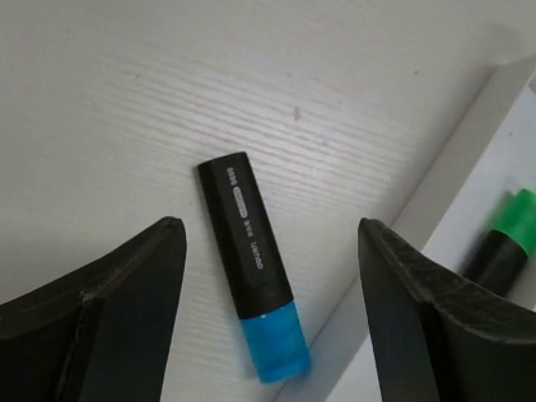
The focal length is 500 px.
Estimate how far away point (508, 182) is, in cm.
29.5
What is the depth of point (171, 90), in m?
0.226
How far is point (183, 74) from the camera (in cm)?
22.9
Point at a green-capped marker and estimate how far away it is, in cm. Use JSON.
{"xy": [509, 235], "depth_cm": 27.5}
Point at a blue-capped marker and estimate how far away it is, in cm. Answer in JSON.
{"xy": [251, 269], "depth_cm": 22.0}
